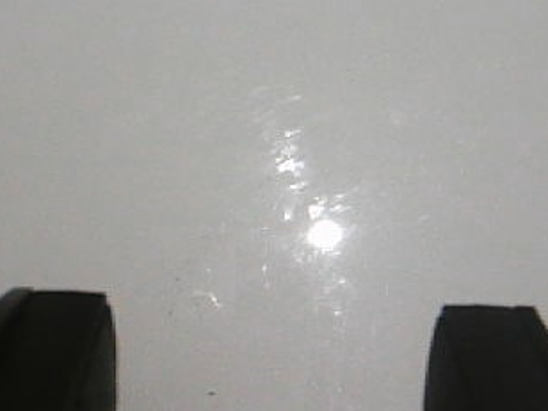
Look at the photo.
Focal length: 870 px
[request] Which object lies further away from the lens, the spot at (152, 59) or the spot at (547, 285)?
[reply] the spot at (152, 59)
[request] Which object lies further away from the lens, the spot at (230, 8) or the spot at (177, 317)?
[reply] the spot at (230, 8)
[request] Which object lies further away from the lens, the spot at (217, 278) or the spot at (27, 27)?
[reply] the spot at (27, 27)
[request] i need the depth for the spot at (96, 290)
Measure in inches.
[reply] about 19 inches
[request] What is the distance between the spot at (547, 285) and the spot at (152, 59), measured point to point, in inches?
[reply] about 12 inches
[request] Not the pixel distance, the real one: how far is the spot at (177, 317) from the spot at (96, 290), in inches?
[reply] about 2 inches
